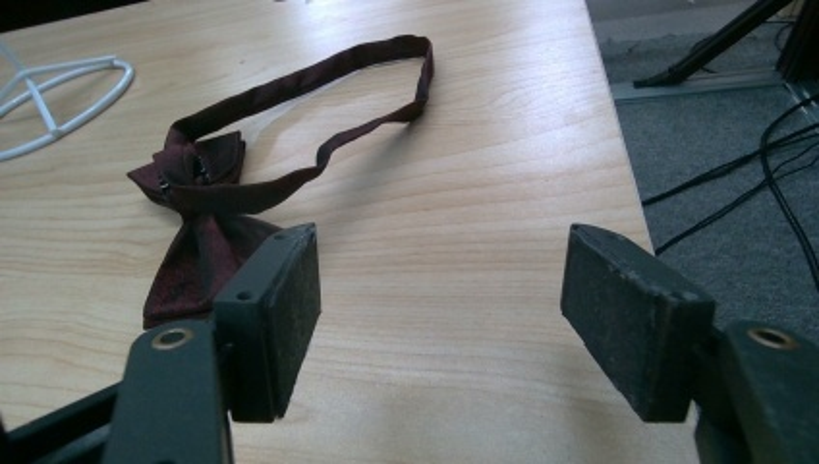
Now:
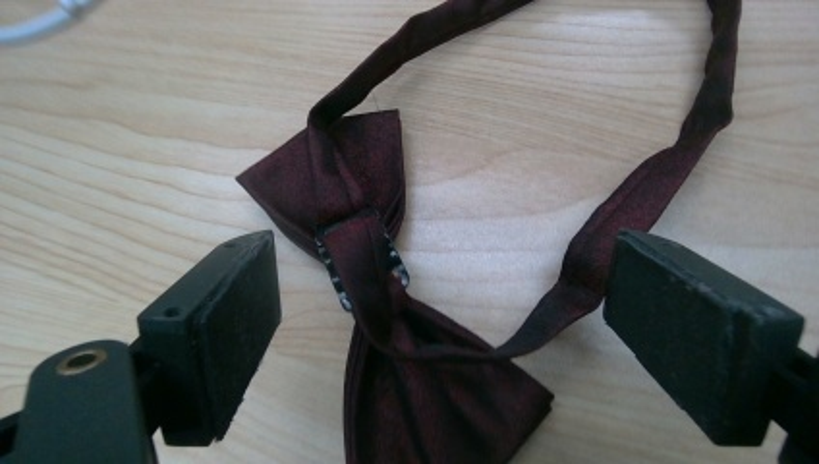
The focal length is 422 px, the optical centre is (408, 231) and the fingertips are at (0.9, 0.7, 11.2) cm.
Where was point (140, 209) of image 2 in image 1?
[63, 223]
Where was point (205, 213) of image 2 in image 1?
[110, 215]
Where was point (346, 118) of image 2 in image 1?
[207, 140]
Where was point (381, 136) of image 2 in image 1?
[226, 144]
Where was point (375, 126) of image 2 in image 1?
[225, 141]
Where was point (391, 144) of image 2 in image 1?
[231, 146]
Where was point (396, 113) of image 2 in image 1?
[239, 133]
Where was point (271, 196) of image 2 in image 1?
[150, 186]
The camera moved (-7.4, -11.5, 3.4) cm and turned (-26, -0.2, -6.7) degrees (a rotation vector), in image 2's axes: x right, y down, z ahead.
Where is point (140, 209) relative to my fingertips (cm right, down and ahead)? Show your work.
Same point in image 1: (63, 223)
Lens distortion: small
Corrected for the turn = (63, 223) rotated by (26, 0.2, 6.7) degrees = (30, -34)
Shift in y = -34 - 209 = -243 px
Pixels from centre = -34 - 231 = -265 px
Depth = (focal length * move down - pixels from centre * move ahead) / shift = (422 * (-11.5) - (-265) * 3.4) / (-243) = (-4853 - (-901)) / (-243) = -3952 / (-243) = 16.3 cm
Right of the camera: about -10.5 cm
Down from the camera: about -0.8 cm
Offset = (right, down, depth) - fingertips = (-10.5, -0.8, 16.3) - (0.9, 0.7, 11.2) = (-11.4, -1.5, 5.1) cm
Would closing now pinch that exact spot? no
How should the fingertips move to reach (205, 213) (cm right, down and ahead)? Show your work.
Same point in image 1: (110, 215)
Lens distortion: small
Corrected for the turn = (110, 215) rotated by (26, 0.2, 6.7) degrees = (83, -37)
Shift in y = -37 - 213 = -250 px
Pixels from centre = -37 - 231 = -268 px
Depth = (focal length * move down - pixels from centre * move ahead) / shift = (422 * (-11.5) - (-268) * 3.4) / (-250) = (-4853 - (-911.2)) / (-250) = -3941.8 / (-250) = 15.8 cm
Right of the camera = (x - centre x) * depth / focal length = (205 - 408) * 15.8 / 422 = -7.6 cm
Down from the camera = (y - centre y) * depth / focal length = (213 - 231) * 15.8 / 422 = -0.7 cm
Offset = (right, down, depth) - fingertips = (-7.6, -0.7, 15.8) - (0.9, 0.7, 11.2) = (-8.5, -1.4, 4.6) cm
Would closing now pinch that exact spot? no
